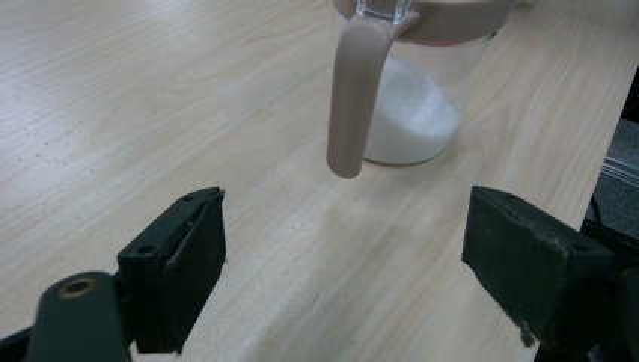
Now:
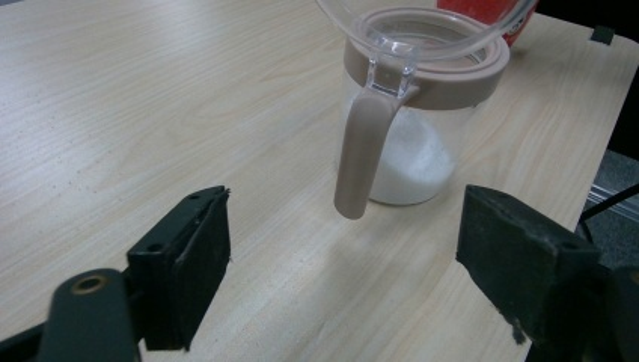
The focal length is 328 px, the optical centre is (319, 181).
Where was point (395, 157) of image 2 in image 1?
[394, 110]
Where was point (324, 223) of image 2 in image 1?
[318, 188]
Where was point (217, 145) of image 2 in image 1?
[199, 110]
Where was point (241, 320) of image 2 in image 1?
[227, 294]
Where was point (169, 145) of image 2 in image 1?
[147, 112]
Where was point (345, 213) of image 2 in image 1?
[339, 172]
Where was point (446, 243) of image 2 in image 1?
[454, 203]
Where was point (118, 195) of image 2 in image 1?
[90, 166]
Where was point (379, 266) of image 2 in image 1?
[379, 230]
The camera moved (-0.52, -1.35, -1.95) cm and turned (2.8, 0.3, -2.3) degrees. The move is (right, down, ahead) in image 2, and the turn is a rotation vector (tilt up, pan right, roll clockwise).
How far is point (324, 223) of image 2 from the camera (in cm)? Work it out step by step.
In image 1: (318, 188)
Lens distortion: small
Corrected for the turn = (318, 188) rotated by (-2.8, -0.3, 2.3) degrees = (316, 204)
Shift in y = 204 - 223 = -19 px
Pixels from centre = 204 - 181 = 23 px
Depth = (focal length * move down - pixels from centre * move ahead) / shift = (328 * (-1.35) - 23 * (-1.95)) / (-19) = (-442.8 - (-44.85)) / (-19) = -397.95 / (-19) = 20.9 cm
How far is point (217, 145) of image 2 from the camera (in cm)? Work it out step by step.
In image 1: (199, 110)
Lens distortion: small
Corrected for the turn = (199, 110) rotated by (-2.8, -0.3, 2.3) degrees = (201, 122)
Shift in y = 122 - 145 = -23 px
Pixels from centre = 122 - 181 = -59 px
Depth = (focal length * move down - pixels from centre * move ahead) / shift = (328 * (-1.35) - (-59) * (-1.95)) / (-23) = (-442.8 - 115.05) / (-23) = -557.85 / (-23) = 24.3 cm
